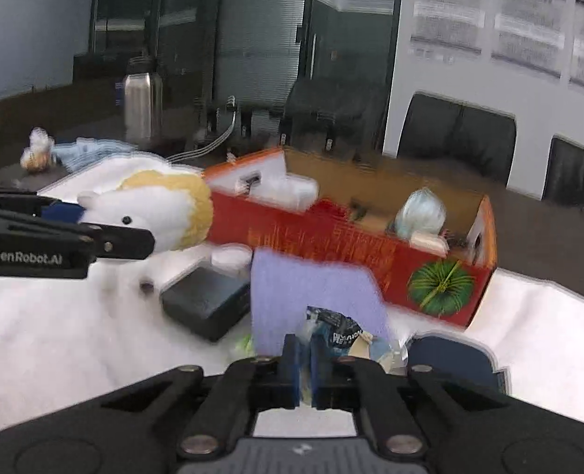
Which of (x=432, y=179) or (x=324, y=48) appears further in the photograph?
(x=324, y=48)

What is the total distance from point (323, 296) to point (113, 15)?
4.411 meters

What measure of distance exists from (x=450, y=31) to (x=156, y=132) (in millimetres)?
2444

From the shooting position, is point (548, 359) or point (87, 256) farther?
point (548, 359)

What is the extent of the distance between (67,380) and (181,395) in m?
0.195

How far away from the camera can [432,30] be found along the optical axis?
2.271 metres

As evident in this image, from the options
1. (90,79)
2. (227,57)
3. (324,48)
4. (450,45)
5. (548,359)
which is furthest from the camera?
(227,57)

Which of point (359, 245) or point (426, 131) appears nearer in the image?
point (359, 245)

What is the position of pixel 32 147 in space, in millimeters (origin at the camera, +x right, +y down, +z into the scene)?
(-647, -233, 666)

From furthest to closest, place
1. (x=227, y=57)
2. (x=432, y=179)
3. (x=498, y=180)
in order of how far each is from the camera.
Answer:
(x=227, y=57)
(x=498, y=180)
(x=432, y=179)

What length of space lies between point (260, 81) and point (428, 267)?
3.413 m

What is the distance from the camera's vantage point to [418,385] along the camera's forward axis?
78mm

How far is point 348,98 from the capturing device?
1.481 m

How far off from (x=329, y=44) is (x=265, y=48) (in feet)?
2.257

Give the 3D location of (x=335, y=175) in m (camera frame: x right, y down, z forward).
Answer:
(0.066, -0.094, 0.520)

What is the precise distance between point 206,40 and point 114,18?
1205mm

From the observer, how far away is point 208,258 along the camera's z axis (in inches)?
14.26

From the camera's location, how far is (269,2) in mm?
2872

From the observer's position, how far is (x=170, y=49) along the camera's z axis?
3660 millimetres

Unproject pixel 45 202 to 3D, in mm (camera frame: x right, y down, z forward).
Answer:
(-174, -27, 200)

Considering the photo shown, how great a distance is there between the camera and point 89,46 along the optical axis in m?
2.976

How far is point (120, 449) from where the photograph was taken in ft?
0.159

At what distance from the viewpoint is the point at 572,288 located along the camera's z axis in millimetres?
365
